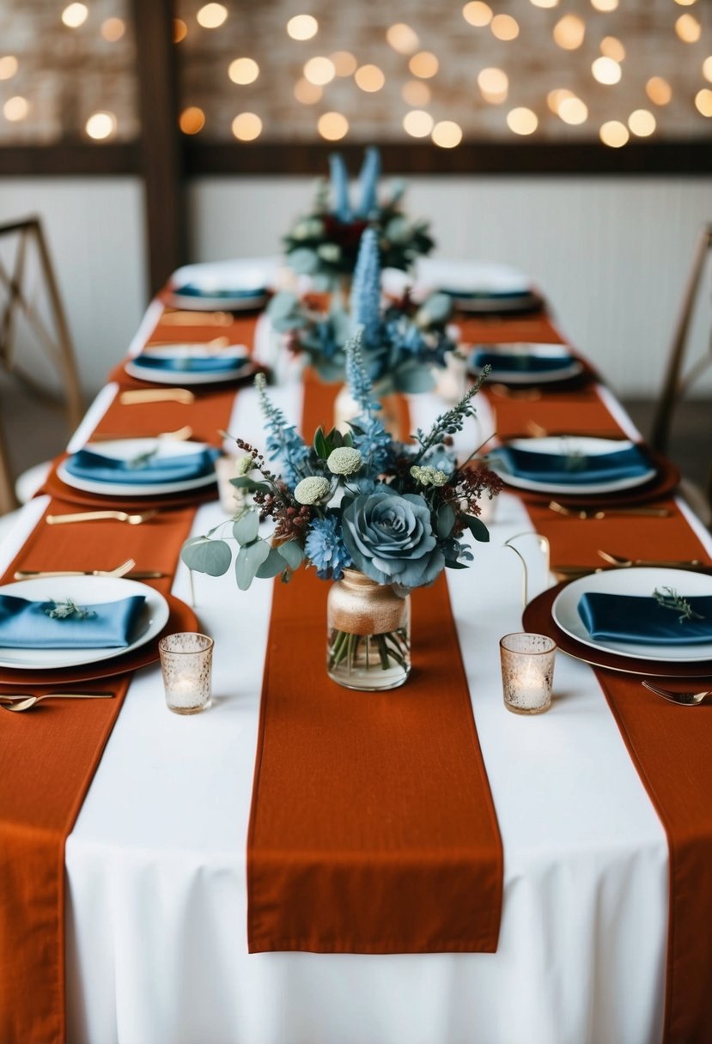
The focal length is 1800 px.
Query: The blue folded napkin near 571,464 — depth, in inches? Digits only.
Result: 111.8
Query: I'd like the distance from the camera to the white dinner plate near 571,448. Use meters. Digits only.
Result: 2.989
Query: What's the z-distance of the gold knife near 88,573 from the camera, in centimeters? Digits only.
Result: 243.9
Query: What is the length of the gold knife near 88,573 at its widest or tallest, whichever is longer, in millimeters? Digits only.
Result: 214
